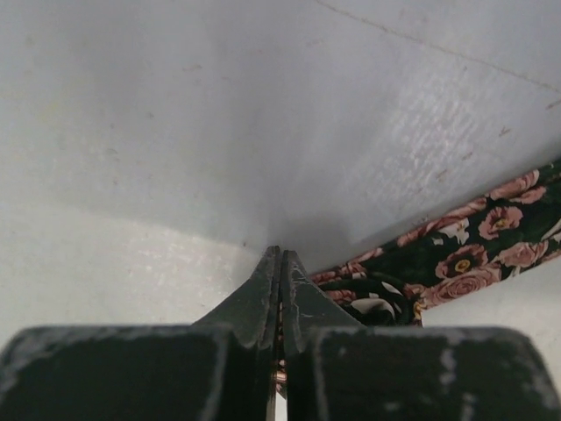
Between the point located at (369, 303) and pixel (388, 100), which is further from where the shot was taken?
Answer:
the point located at (369, 303)
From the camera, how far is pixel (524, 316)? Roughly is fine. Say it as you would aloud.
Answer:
twenty-two centimetres
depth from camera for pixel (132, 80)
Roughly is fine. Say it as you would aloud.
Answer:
ten centimetres
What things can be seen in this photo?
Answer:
A dark floral cloth with pink flowers and the black jaws of a gripper are seen over a pale surface.
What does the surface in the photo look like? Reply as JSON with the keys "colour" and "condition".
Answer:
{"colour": "pale grey or white", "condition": "marked with small scuffs and scratches"}
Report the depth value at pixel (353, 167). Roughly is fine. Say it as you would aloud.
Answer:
thirteen centimetres
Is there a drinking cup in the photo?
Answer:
No, there is no drinking cup in view.
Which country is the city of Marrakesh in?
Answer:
Morocco
